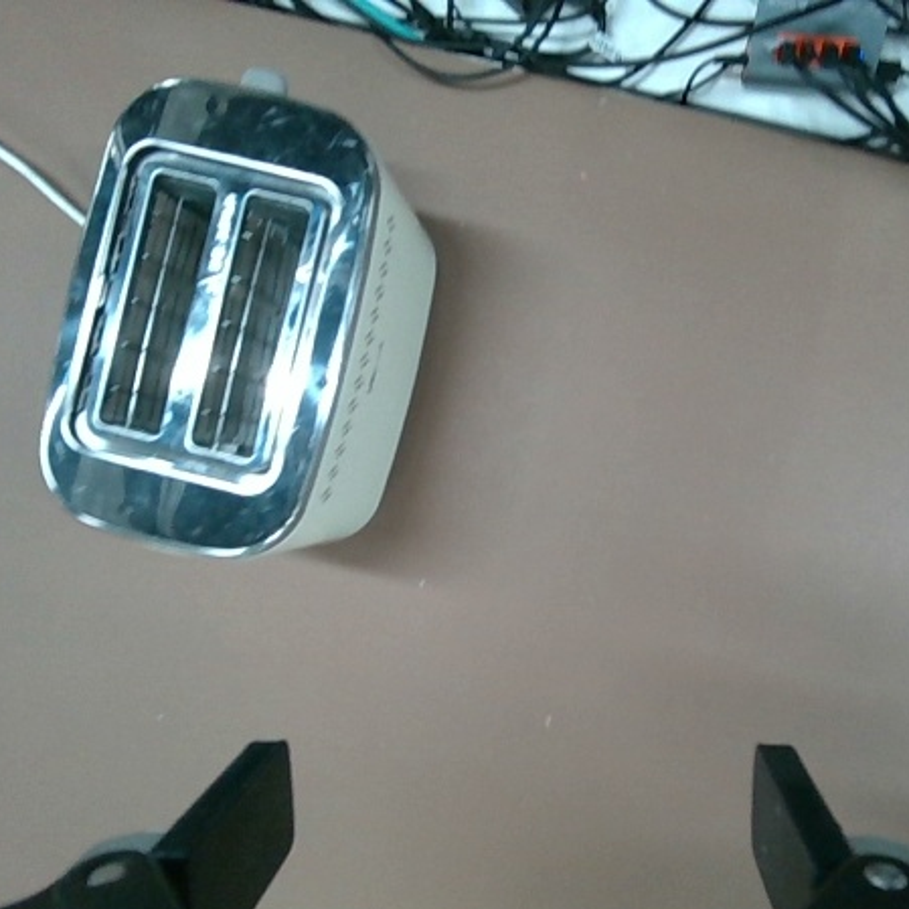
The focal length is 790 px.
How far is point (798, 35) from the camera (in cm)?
55.3
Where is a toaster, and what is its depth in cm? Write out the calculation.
Location: (248, 304)
Endpoints: (195, 552), (291, 103)
Apparent size = sqrt((291 - 195)**2 + (552 - 103)**2) = 459 px
True size ~ 24.6 cm
Distance = focal length * true size / apparent size = 790 * 24.6 / 459 = 42.3 cm
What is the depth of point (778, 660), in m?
0.586
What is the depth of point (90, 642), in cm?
60.1
